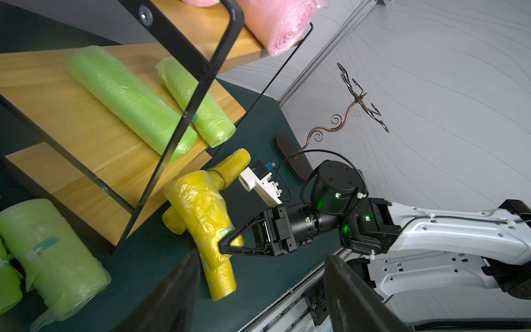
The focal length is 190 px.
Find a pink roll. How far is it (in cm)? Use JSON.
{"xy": [277, 20], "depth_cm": 13.1}
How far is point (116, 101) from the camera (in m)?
0.20
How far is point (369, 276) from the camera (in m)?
0.43
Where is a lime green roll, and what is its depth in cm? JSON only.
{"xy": [96, 69], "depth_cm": 20.0}
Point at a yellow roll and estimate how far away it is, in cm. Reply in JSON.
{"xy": [220, 277], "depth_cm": 32.5}
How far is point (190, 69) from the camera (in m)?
0.09
